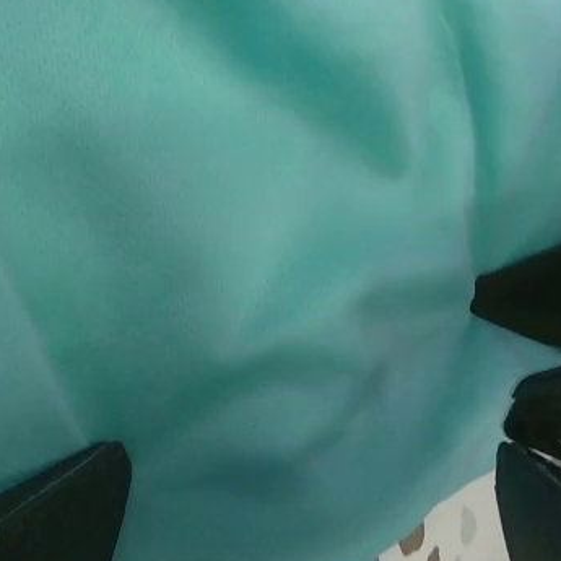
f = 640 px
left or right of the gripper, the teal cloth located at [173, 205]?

left

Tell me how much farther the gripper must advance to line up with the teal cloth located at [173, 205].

35 mm

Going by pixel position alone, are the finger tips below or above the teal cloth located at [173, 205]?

below

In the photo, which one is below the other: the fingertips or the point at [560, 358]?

the fingertips

